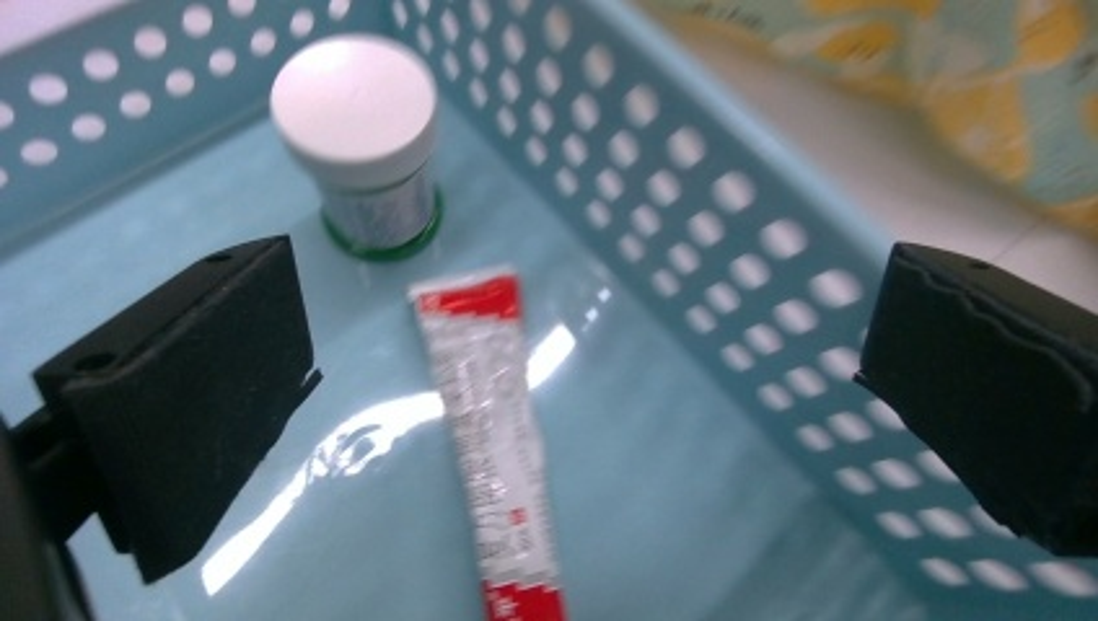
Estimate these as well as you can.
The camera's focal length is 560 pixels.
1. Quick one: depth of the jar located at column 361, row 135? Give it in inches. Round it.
5 in
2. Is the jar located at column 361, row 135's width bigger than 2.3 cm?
Yes
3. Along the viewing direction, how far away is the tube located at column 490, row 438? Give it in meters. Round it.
0.15 m
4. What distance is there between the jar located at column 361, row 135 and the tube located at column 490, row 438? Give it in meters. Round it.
0.08 m
